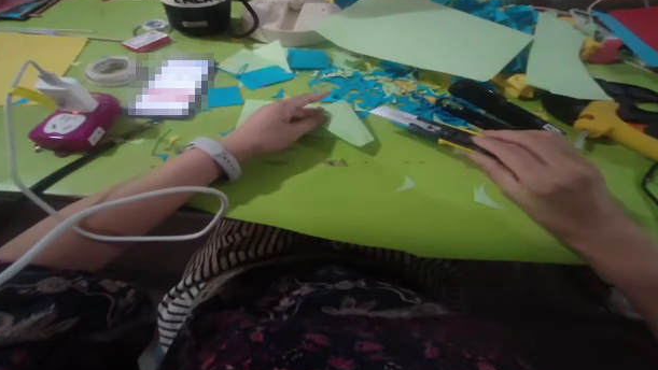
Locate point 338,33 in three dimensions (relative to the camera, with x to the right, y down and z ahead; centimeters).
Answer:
(1.9, -33.2, 50.6)

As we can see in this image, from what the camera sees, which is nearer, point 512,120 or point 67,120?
point 67,120

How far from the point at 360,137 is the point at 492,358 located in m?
0.25

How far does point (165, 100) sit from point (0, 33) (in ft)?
1.27

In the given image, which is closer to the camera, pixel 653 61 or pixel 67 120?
pixel 67 120

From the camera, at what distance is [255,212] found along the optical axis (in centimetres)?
33.9

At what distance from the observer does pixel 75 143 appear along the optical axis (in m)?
0.34

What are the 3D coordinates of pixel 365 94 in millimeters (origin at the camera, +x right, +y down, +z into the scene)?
(53, -169, 459)

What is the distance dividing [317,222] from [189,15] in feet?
1.57

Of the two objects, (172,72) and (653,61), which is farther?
(653,61)

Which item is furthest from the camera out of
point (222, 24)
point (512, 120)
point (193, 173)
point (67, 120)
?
point (222, 24)

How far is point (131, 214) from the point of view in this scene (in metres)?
0.28

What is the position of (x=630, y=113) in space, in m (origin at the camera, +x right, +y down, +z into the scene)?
(0.414, -0.133, 0.487)

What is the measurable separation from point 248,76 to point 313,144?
0.625ft

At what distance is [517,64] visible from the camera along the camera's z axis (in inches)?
19.77

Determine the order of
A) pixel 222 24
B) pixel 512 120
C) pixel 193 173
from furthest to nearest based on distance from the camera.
pixel 222 24 → pixel 512 120 → pixel 193 173

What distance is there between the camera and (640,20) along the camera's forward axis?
0.60 m

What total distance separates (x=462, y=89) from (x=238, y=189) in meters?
0.31

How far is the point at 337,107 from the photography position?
402 millimetres

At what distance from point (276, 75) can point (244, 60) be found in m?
0.07

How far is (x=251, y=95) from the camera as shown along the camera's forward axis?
0.44 metres

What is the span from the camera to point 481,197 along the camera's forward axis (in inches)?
14.71

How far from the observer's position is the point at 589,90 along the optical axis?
1.556ft
